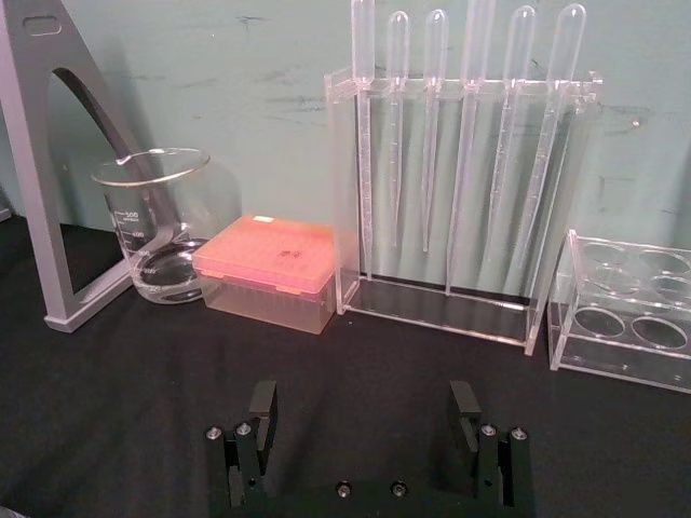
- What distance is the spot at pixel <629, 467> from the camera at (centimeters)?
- 23.4cm or so.
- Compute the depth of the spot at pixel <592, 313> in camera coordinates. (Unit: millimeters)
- Roughly 304mm from the viewpoint.
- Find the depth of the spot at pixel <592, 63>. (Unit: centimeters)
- Roughly 26.7cm from the viewpoint.
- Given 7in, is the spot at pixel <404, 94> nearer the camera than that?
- no
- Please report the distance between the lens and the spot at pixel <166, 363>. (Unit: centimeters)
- About 31.7cm.
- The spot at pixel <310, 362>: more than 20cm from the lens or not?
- yes
